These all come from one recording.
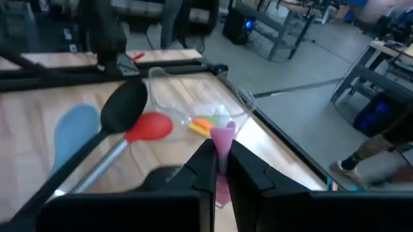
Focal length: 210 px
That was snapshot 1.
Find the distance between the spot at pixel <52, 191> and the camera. About 28.0 centimeters.
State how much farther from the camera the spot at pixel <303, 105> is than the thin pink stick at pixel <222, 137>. About 251.5 centimeters.
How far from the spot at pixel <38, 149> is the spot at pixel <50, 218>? About 46.9 centimeters.
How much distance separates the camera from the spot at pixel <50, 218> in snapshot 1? About 3.4 centimeters.
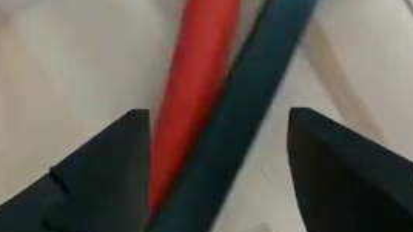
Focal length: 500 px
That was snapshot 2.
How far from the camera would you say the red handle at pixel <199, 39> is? About 17.2 centimeters.
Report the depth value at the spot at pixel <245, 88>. About 17.4 centimeters.
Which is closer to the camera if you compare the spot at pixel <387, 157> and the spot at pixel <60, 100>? The spot at pixel <387, 157>.
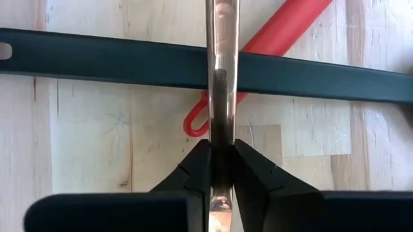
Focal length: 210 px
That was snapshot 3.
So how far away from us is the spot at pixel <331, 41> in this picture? About 12.3 centimeters.
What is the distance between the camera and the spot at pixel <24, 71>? About 9.7 centimeters.
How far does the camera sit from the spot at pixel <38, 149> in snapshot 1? About 39.7 centimeters.
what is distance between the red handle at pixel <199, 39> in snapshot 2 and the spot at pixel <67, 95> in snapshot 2 About 5.5 centimeters.
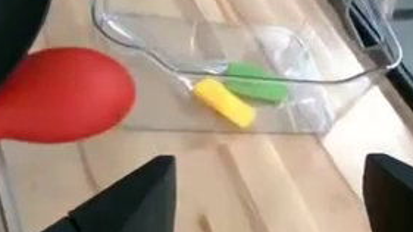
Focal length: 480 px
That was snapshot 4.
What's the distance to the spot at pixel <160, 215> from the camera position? About 9.1 centimeters.
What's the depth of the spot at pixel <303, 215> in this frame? About 39.6 centimeters.
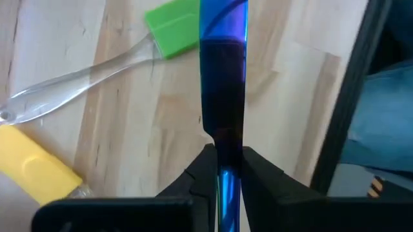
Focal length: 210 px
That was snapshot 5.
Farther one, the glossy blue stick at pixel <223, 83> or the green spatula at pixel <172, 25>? The green spatula.
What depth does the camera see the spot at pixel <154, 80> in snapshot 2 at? About 18.5 centimeters.
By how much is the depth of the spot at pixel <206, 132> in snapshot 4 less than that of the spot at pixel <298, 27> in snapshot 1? 306.8 centimeters.
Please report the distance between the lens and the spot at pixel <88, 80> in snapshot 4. About 28.3 centimeters.
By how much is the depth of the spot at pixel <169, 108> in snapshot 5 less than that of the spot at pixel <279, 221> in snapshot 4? 22.8 centimeters.
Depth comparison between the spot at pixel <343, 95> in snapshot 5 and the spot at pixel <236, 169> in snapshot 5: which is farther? The spot at pixel <343, 95> in snapshot 5.
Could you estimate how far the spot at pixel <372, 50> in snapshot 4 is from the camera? About 55.7 centimeters.
